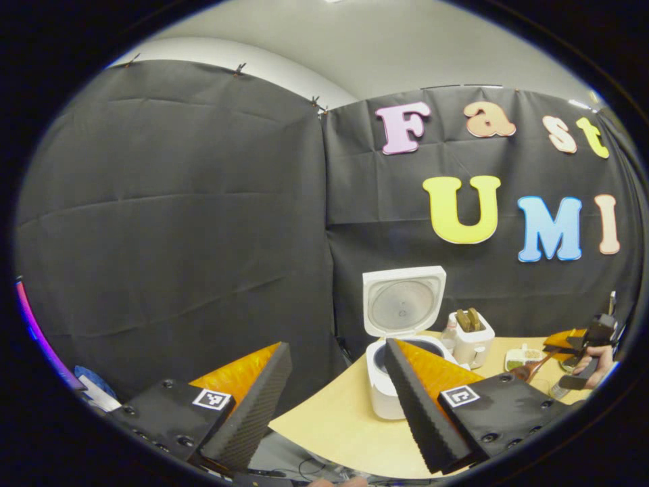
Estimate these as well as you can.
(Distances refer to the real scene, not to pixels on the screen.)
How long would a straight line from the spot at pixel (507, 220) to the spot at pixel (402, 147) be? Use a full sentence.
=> The distance from the spot at pixel (507, 220) to the spot at pixel (402, 147) is 64.5 centimetres.
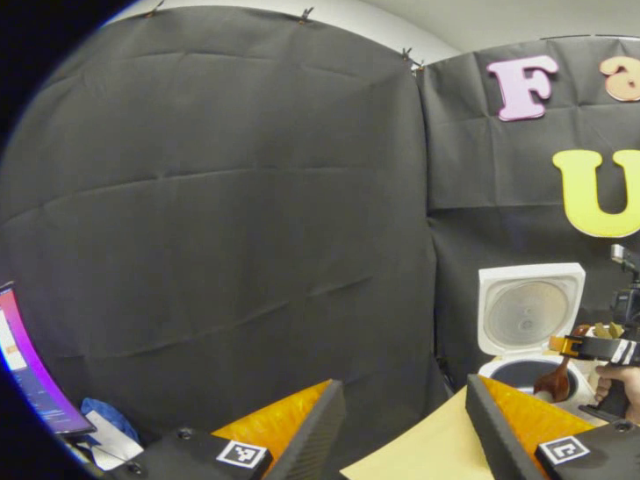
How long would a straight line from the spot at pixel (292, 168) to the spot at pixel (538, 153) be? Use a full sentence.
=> The distance from the spot at pixel (292, 168) to the spot at pixel (538, 153) is 83.1 centimetres.
